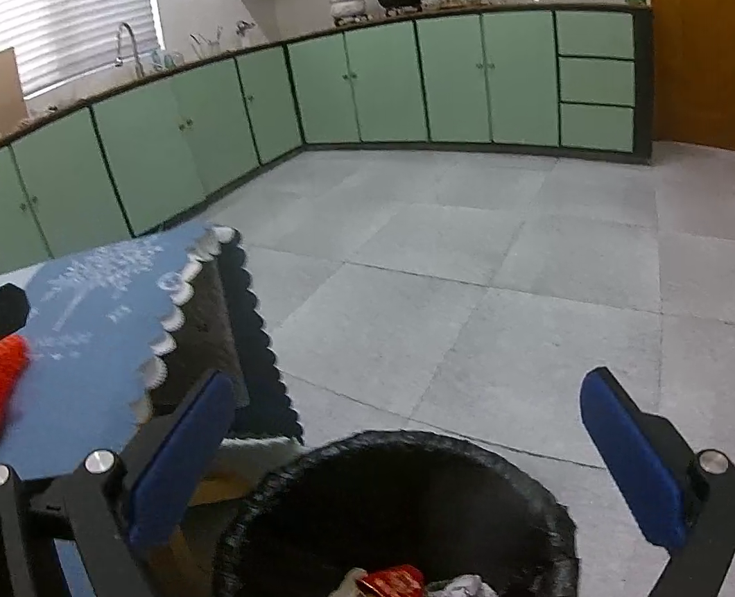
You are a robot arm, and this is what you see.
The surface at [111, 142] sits 63.9 inches from the camera.
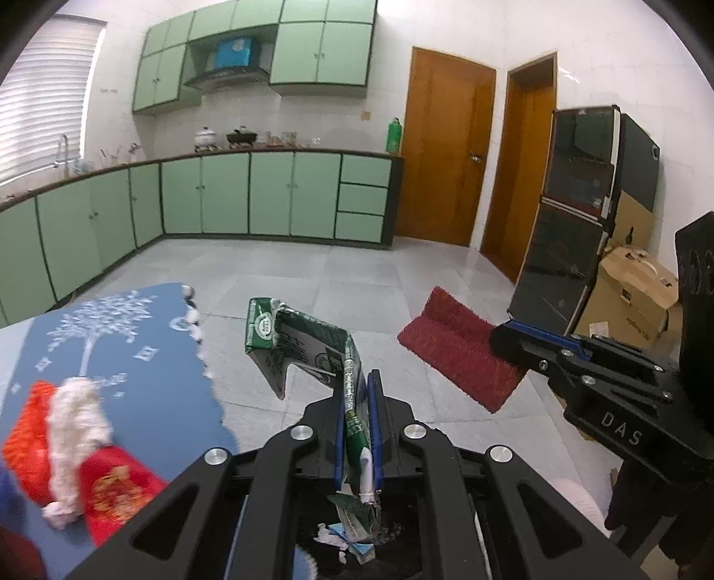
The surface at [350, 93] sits 79.0 inches from the camera.
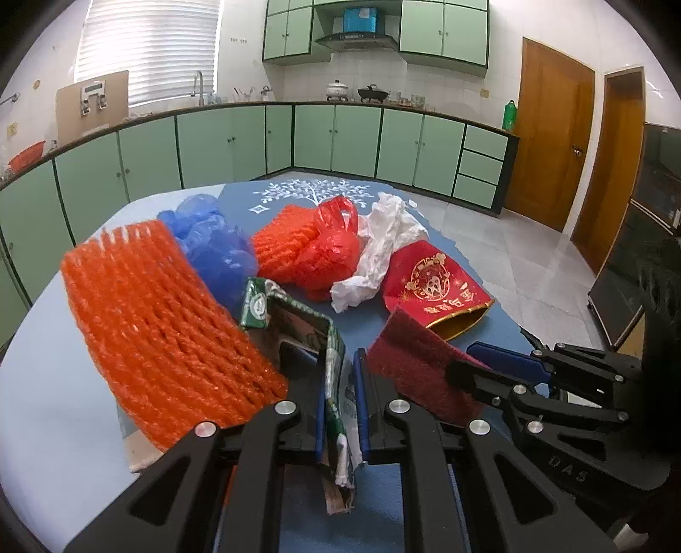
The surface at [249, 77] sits 77.2 inches from the camera.
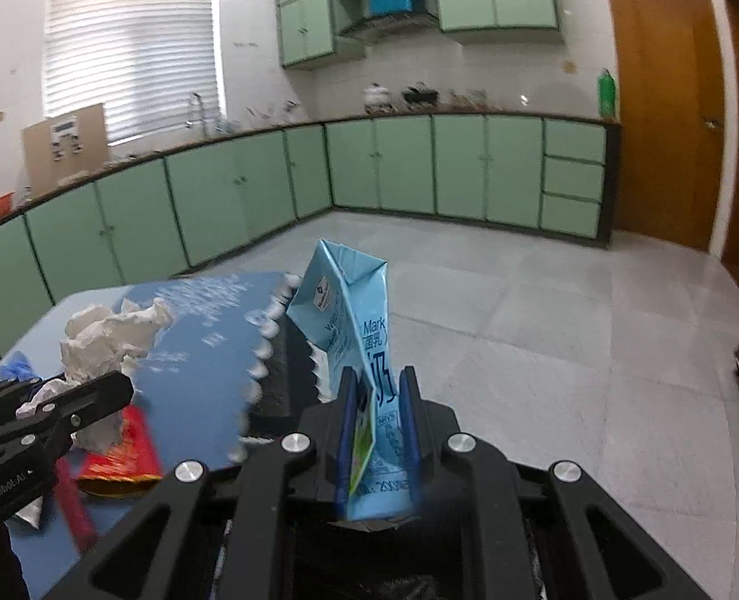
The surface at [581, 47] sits 60.5 inches from the camera.
